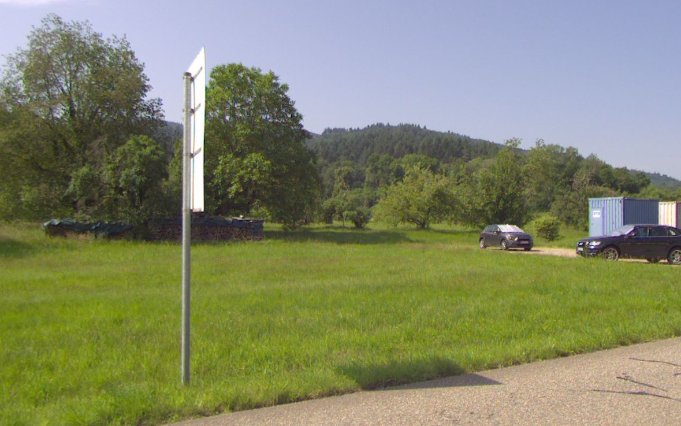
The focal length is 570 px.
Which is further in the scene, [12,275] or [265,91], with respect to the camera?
[265,91]

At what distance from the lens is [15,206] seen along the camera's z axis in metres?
37.2

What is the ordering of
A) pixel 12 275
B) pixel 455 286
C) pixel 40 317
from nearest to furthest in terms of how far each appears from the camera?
pixel 40 317, pixel 455 286, pixel 12 275

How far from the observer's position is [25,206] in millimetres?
37402

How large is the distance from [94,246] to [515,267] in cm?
2003

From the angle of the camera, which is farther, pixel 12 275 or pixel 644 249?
pixel 644 249

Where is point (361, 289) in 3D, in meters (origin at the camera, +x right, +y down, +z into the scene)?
(0.48, 1.67, 12.91)

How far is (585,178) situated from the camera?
56.9 m

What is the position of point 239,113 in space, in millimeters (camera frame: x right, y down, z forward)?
(-7033, -6673, 39762)

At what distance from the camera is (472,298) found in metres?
11.7

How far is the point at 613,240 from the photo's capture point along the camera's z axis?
24008mm

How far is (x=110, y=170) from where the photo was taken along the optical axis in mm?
33616

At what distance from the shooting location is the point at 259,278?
1552cm

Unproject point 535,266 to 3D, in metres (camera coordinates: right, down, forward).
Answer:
(6.21, 1.64, 18.13)

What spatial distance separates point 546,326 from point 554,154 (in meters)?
52.8

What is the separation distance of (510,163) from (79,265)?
46.1 m

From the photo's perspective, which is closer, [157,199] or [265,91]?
[157,199]

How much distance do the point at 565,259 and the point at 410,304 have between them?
1225 cm

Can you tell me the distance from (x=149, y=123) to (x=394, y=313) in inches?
1508

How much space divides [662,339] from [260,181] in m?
36.2

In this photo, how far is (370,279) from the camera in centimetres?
1459

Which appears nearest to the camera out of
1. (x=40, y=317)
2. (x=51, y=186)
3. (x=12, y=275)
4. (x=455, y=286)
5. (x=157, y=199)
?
(x=40, y=317)

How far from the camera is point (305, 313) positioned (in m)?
9.93
